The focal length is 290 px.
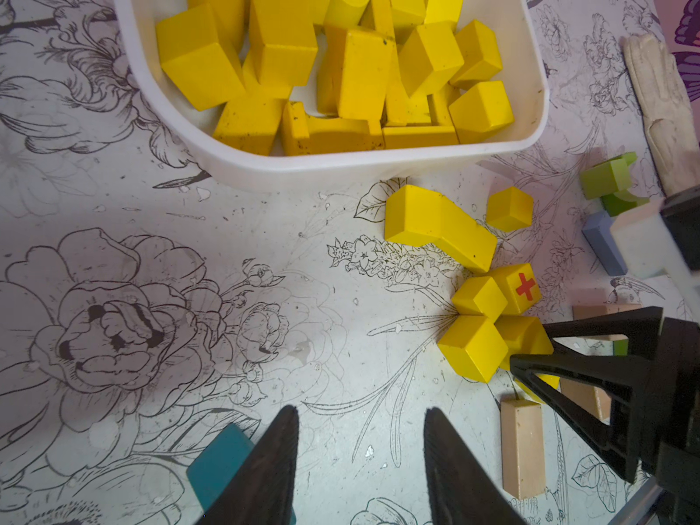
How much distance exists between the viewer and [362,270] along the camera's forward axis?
0.205 metres

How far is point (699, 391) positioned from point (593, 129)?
312mm

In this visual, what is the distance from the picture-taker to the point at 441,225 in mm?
197

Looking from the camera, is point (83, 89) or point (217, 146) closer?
point (217, 146)

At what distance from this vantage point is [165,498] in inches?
5.96

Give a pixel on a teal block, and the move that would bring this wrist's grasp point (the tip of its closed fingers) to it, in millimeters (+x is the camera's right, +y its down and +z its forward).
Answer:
(218,459), offset (-71, 45, 59)

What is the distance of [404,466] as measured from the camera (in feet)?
0.647

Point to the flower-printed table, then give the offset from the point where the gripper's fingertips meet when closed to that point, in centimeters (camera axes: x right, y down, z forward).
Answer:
[94, 228], offset (-13.3, -6.5, 5.9)

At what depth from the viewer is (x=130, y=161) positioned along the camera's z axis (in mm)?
164

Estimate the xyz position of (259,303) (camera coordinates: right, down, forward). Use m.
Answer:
(-0.053, 0.023, 0.178)

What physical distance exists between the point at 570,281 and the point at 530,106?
0.562ft

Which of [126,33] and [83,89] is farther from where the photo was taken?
[83,89]

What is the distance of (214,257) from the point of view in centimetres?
17.3

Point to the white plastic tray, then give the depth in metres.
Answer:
[344,165], 0.135 metres

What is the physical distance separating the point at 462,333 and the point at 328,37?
0.199 meters

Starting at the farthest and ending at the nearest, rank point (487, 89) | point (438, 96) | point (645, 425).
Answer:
point (438, 96) → point (487, 89) → point (645, 425)

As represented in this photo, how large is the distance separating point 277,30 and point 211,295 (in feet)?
0.448

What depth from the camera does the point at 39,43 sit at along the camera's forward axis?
0.156m

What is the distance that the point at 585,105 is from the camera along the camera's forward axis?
0.335 metres

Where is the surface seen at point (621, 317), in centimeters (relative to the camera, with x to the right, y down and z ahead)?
(18.3, 3.5, 18.9)
